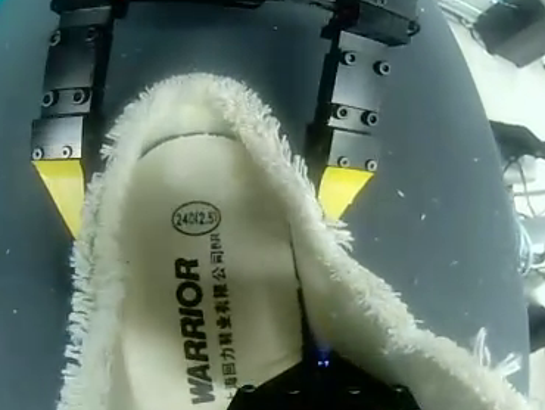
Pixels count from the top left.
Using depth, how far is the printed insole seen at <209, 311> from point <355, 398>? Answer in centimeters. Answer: 5.8 cm
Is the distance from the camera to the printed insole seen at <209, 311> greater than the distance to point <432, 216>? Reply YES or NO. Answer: NO
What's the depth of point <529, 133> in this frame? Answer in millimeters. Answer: 634 mm
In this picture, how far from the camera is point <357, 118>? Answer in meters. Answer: 0.105 m
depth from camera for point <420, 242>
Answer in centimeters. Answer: 15.0 cm
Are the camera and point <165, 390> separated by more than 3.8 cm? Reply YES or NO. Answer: YES
